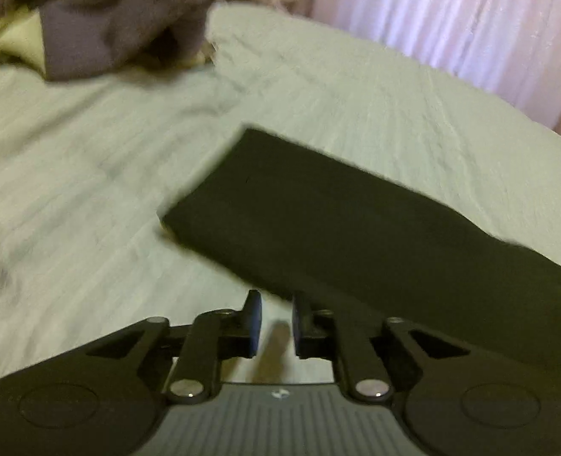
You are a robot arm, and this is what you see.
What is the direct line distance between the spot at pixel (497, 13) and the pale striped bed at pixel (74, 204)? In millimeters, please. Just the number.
2094
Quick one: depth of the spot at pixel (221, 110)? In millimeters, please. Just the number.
379
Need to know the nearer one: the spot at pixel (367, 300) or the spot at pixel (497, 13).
spot at pixel (367, 300)
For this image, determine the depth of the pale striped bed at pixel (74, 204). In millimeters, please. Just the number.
215
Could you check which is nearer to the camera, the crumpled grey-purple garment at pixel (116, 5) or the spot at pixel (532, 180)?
crumpled grey-purple garment at pixel (116, 5)
